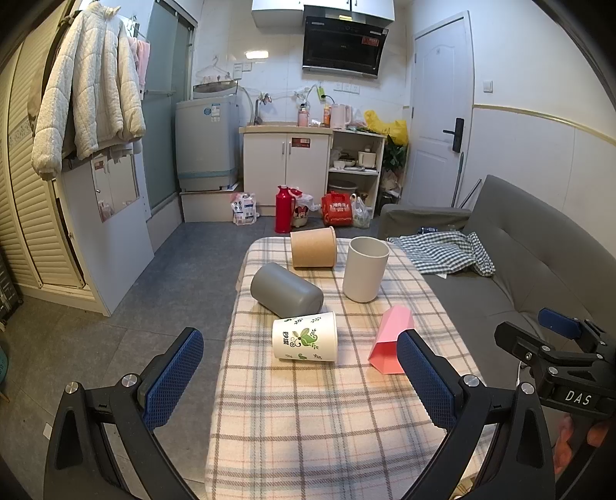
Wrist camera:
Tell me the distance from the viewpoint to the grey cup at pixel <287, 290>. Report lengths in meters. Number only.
0.345
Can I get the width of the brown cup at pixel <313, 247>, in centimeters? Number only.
8.9
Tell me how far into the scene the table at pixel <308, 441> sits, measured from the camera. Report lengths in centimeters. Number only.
21.3
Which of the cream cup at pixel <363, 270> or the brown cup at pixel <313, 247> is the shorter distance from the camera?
cream cup
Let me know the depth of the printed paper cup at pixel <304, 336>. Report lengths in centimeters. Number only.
28.2
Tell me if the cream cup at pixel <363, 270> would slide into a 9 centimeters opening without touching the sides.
yes
